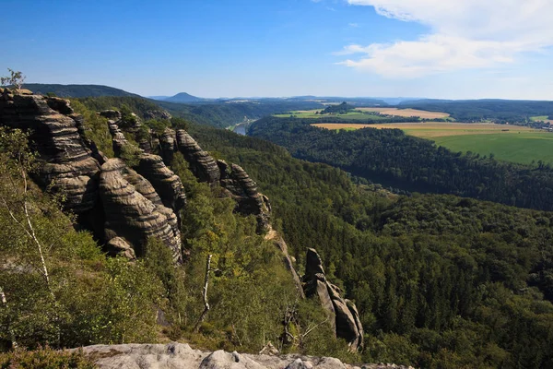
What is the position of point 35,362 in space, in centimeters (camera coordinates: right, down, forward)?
(-909, 669, 1187)

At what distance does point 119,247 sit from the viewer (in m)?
33.4

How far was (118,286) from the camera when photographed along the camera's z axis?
56.0 ft

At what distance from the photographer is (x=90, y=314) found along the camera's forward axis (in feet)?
56.7

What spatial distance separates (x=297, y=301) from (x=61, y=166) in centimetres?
3104

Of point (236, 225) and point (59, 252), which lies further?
point (236, 225)

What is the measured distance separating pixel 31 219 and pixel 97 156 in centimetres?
2321

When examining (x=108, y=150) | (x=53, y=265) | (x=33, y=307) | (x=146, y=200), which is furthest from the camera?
(x=108, y=150)

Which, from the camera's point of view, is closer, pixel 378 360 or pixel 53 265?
pixel 53 265

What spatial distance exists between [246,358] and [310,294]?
4023 centimetres

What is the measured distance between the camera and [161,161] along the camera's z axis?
48.0 meters

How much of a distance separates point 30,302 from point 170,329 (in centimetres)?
1132

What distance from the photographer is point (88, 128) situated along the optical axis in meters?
41.9

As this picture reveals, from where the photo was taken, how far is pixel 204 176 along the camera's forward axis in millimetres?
64938

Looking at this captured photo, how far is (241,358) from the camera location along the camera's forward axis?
15.1 meters

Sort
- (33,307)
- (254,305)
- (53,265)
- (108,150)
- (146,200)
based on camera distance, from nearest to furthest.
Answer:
(33,307) → (53,265) → (254,305) → (146,200) → (108,150)

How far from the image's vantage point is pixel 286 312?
3225 cm

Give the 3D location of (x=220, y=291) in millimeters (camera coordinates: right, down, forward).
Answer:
(-5352, 10218, 30203)

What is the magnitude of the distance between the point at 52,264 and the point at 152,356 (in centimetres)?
914

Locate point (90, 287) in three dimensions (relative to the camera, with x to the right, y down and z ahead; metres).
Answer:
(-13.30, 7.36, 22.53)

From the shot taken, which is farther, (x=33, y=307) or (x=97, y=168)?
(x=97, y=168)

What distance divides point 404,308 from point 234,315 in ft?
215

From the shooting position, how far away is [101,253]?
1292 inches
